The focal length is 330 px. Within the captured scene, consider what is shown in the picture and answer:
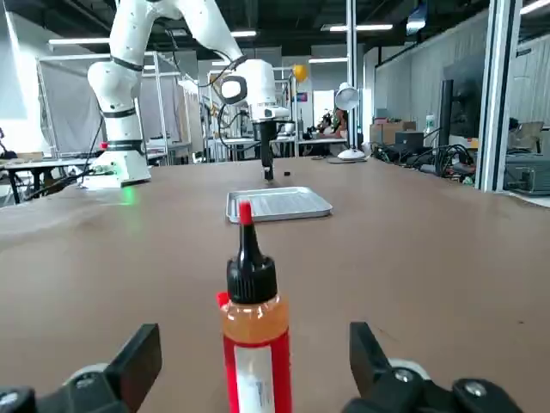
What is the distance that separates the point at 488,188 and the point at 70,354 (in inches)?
30.61

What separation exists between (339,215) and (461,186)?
412 millimetres

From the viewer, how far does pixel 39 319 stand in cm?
30.6

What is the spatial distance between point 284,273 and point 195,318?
0.393 feet

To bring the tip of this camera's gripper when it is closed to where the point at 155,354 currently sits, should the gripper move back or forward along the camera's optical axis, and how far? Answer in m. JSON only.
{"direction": "back", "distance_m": 0.018}

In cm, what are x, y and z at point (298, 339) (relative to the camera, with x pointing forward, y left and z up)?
(26.0, -1.7, -10.3)

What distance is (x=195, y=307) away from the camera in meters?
0.315

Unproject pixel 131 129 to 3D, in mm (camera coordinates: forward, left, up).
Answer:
(1136, 495, 269)

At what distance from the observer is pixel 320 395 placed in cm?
20.4

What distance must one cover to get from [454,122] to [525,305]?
1352 mm

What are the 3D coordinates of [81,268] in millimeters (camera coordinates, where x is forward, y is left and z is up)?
(423, 249, -78)

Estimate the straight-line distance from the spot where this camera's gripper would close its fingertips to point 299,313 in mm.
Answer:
148

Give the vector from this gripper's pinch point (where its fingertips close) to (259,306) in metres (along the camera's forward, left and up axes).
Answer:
(-0.010, -0.001, 0.011)

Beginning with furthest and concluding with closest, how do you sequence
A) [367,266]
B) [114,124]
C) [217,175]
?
[217,175]
[114,124]
[367,266]

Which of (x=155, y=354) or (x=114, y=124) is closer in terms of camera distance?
(x=155, y=354)

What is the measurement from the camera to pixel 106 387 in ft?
0.321

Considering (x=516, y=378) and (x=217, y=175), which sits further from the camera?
(x=217, y=175)

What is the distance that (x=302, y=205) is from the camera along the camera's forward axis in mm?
677

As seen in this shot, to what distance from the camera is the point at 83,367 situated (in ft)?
0.783

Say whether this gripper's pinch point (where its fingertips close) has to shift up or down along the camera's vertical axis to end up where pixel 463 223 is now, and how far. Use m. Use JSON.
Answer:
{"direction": "up", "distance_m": 0.030}

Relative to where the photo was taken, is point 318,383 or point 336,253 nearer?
point 318,383

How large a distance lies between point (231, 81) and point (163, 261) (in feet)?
2.020

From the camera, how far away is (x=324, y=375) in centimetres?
22.0

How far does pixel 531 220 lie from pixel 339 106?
3.842ft

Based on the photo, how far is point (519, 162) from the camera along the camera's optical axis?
811 mm

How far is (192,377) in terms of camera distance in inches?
8.83

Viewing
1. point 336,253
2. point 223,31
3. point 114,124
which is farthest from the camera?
point 114,124
